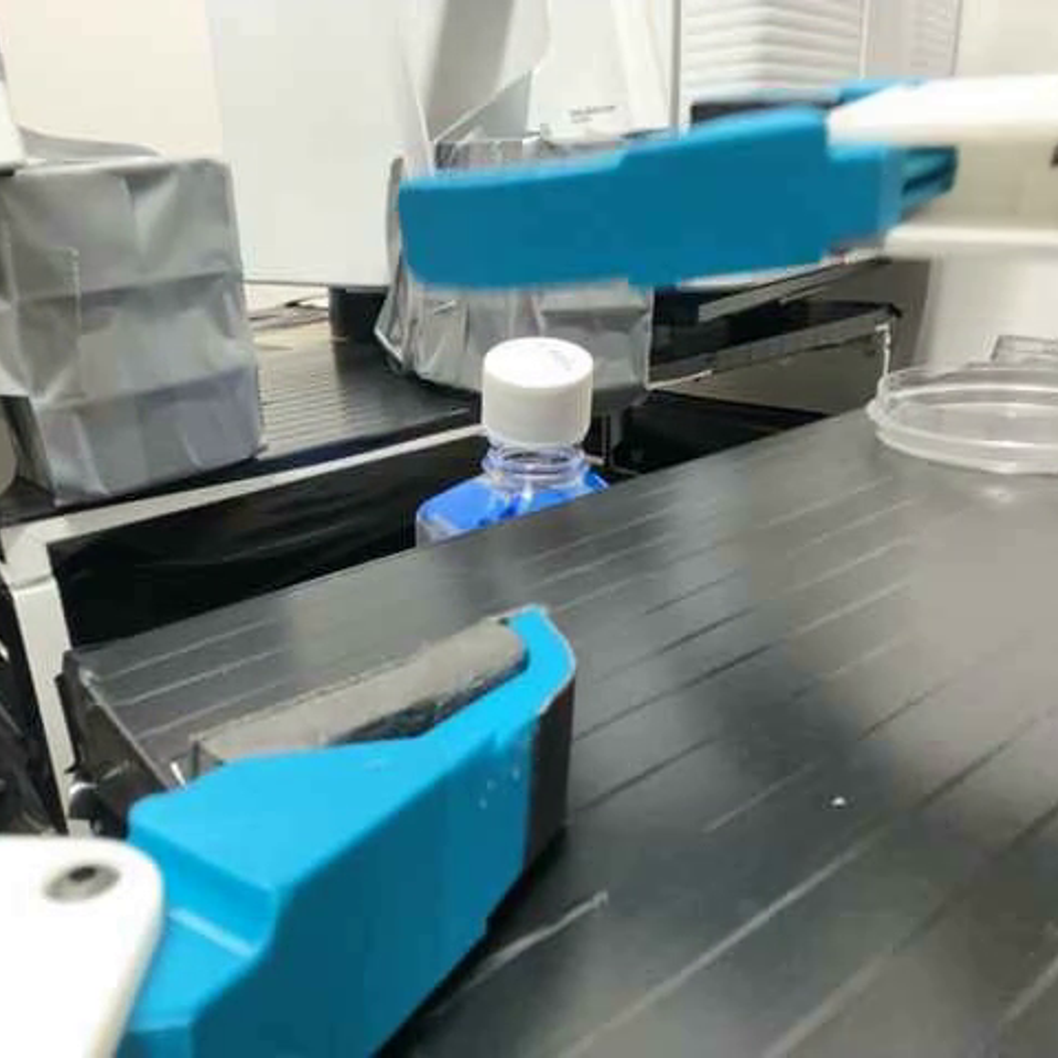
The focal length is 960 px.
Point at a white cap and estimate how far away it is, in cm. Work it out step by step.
Position in the image: (534, 375)
Endpoints: (483, 392), (591, 392)
Apparent size = 591 − 483 = 108 px
Real size ≈ 3.9 cm
Distance = focal length × real size ÷ apparent size = 960 × 3.9 ÷ 108 = 34.7 cm
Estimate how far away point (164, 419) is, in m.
0.357
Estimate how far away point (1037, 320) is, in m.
0.661
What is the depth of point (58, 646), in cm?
36.4
